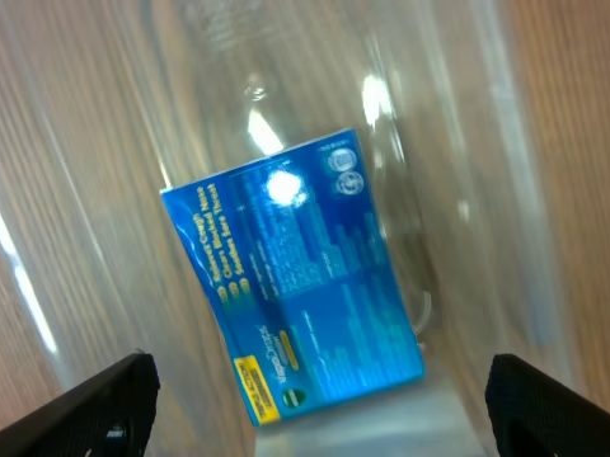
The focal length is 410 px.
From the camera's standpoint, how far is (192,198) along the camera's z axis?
169 millimetres

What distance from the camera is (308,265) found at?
171 millimetres

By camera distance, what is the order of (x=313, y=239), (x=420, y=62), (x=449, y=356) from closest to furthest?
(x=313, y=239) → (x=420, y=62) → (x=449, y=356)

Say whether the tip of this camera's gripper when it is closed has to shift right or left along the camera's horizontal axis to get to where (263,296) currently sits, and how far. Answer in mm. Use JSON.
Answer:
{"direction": "left", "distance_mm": 20}

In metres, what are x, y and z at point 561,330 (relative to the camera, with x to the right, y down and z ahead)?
(0.134, 0.053, 0.210)

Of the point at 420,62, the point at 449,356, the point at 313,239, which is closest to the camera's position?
the point at 313,239

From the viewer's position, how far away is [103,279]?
0.691 ft

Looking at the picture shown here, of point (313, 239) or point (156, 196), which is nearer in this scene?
point (313, 239)

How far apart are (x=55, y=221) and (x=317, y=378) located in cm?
14.9

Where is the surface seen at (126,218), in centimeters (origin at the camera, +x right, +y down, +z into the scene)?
(-8.8, -0.5, 20.5)

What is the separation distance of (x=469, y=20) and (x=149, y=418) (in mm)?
201

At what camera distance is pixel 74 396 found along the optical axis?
0.237 feet

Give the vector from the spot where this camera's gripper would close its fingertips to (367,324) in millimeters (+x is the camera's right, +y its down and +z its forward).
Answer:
(25, 7, 81)

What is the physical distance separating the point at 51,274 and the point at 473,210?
214mm

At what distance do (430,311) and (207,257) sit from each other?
0.12 meters

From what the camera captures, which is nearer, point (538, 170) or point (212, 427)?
point (538, 170)

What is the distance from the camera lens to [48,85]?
196 mm

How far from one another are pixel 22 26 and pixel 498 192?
238 millimetres

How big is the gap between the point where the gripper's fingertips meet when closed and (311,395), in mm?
97

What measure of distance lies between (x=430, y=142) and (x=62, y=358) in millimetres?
218

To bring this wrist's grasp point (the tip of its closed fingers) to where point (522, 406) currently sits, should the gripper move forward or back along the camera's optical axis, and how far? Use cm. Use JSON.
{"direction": "back", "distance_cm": 1.8}

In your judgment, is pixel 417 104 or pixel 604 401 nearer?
pixel 417 104

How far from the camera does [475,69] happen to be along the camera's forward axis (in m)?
0.19

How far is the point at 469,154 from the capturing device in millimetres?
196

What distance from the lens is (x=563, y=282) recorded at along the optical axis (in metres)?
0.21

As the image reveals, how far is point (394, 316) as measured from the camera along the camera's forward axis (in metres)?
0.18

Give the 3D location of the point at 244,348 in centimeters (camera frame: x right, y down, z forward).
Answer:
(-2.6, 5.2, 17.9)
